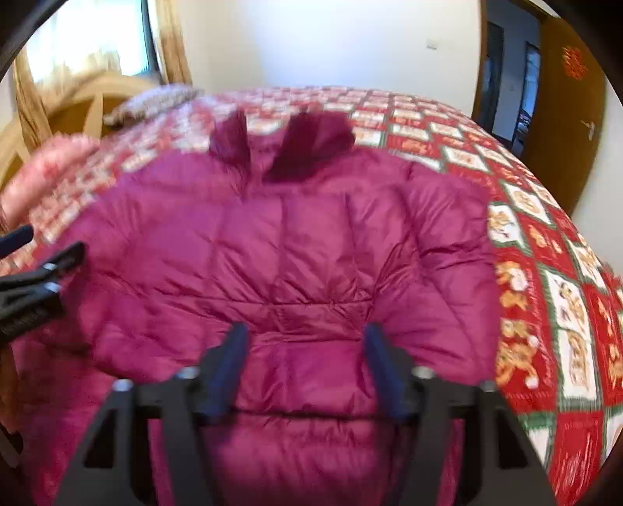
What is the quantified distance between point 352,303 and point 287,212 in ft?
0.268

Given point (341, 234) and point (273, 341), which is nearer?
point (273, 341)

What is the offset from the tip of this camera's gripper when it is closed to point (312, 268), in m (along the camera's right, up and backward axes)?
(0.003, 0.035, -0.005)

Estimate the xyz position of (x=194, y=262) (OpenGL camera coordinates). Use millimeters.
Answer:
(-73, 2, -147)

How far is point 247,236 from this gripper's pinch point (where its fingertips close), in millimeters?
72

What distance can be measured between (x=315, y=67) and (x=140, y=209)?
208.2 centimetres

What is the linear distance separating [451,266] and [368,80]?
2091mm

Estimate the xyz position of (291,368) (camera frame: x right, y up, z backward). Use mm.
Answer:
(-6, -46, -100)

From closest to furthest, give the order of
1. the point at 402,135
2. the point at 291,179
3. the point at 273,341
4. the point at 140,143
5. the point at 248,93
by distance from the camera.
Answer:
the point at 273,341
the point at 291,179
the point at 402,135
the point at 140,143
the point at 248,93

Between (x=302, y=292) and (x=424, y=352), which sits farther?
(x=302, y=292)

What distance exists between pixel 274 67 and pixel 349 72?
65.4cm

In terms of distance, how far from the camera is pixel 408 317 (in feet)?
0.357

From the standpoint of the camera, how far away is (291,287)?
13.0 cm

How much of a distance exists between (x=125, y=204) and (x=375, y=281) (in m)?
0.236

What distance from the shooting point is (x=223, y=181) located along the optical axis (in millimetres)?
231

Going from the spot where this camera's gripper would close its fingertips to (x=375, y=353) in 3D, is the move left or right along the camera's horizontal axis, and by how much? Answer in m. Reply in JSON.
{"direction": "right", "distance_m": 0.028}

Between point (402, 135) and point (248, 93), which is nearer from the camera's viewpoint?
point (402, 135)

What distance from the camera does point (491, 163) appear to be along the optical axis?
30.7 centimetres

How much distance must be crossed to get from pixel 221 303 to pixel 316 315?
0.171ft

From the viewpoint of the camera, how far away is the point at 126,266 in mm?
143

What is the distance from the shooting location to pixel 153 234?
0.167 metres

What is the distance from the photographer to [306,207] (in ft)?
0.555

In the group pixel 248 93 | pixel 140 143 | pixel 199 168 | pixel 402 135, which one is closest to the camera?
pixel 199 168

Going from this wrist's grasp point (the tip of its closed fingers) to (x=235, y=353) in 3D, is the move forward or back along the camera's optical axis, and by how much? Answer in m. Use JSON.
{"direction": "back", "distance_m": 0.042}

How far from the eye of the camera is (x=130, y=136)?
2.181ft

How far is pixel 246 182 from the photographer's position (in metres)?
0.238

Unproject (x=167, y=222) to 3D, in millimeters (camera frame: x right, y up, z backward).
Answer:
(-117, 37, -178)
